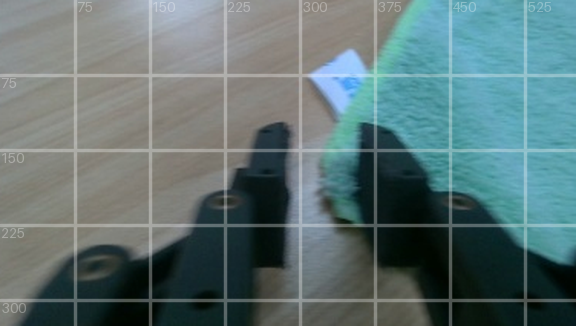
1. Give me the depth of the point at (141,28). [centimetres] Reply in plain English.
The point at (141,28) appears at a camera distance of 14.2 centimeters.
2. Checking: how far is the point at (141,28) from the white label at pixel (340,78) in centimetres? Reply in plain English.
The distance separating the point at (141,28) and the white label at pixel (340,78) is roughly 8.8 centimeters.
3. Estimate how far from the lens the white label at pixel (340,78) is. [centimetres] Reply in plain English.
From where the picture was taken, the white label at pixel (340,78) is about 13.2 centimeters away.
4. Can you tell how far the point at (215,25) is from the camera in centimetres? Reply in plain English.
From the look of it, the point at (215,25) is 14.5 centimeters from the camera.
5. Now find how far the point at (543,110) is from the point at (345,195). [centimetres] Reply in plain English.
The point at (345,195) and the point at (543,110) sit about 8.1 centimeters from each other.
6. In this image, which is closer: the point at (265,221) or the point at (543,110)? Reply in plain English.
Between the point at (265,221) and the point at (543,110), the lens is nearest to the point at (265,221).
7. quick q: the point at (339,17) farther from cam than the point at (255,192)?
yes
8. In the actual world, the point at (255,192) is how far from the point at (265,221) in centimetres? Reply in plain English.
The segment joining the point at (255,192) and the point at (265,221) has a length of 0.8 centimeters.
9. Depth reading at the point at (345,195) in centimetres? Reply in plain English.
The distance between the lens and the point at (345,195) is 10.1 centimeters.
